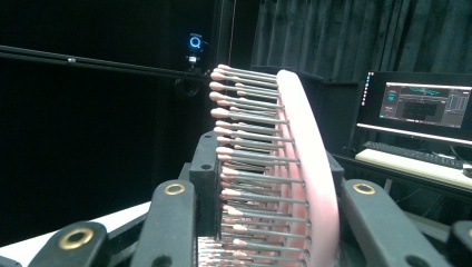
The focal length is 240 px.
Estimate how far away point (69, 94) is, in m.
1.04
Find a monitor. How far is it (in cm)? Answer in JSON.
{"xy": [415, 104], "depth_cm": 132.4}
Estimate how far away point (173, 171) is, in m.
1.54
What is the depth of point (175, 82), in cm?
141.2
